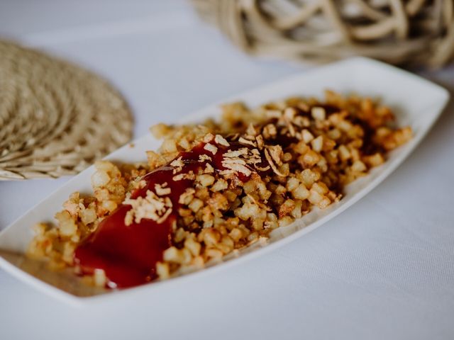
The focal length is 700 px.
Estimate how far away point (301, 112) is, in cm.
47.8
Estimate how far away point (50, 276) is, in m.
0.365
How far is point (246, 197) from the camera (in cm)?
40.9
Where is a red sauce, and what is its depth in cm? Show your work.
Pixel: (144, 236)
Opposite edges: (91, 273), (218, 145)
Span in the image = √((218 − 91)² + (273 − 145)²) = 180 px
Physical span ≈ 9.5 cm
Distance = focal length × physical span ÷ span in the image = 700 × 9.5 ÷ 180 = 36.9 cm
